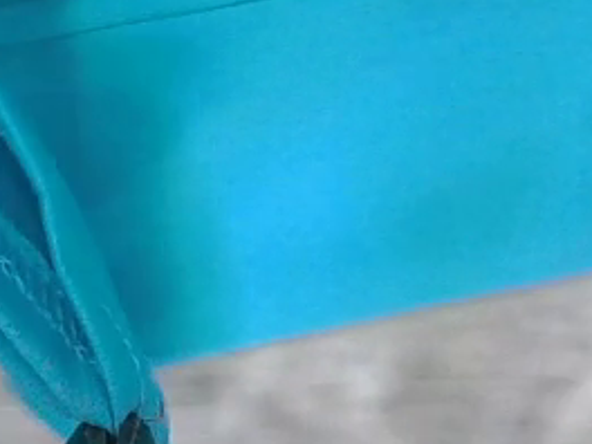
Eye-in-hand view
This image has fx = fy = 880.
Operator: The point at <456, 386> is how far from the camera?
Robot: about 244 mm
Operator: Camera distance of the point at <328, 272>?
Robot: about 228 mm
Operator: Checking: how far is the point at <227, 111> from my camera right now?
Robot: about 212 mm
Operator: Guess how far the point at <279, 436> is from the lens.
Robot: about 244 mm
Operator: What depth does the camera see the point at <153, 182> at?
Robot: about 214 mm
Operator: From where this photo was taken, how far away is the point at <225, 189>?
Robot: about 217 mm
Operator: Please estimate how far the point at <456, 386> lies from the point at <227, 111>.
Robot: about 97 mm
